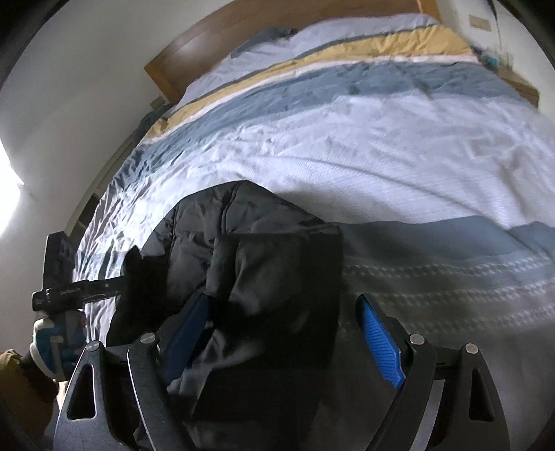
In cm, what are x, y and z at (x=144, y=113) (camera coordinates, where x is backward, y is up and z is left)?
(-131.5, 105.3, 117.4)

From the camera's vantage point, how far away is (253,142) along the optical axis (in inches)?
15.39

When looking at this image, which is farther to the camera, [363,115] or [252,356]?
[363,115]

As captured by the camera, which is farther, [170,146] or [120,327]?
[170,146]

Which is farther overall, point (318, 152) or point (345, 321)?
point (318, 152)

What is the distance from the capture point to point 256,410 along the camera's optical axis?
3.78 inches

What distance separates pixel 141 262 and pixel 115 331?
0.326 feet

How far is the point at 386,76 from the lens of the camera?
1.198 ft

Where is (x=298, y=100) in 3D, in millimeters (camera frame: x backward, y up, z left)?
(-430, 321, -38)

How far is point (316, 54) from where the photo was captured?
0.595 meters

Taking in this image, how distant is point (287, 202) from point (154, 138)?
1147mm

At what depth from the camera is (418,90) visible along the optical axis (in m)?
0.292

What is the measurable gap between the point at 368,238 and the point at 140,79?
6.254 feet

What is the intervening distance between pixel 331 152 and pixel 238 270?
23.1cm

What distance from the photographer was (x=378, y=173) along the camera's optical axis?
0.729 ft

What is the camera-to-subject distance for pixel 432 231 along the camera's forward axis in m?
0.161

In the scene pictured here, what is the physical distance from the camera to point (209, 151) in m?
0.460

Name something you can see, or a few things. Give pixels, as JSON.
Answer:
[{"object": "nightstand", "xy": [517, 80]}, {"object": "wooden headboard", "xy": [215, 38]}]
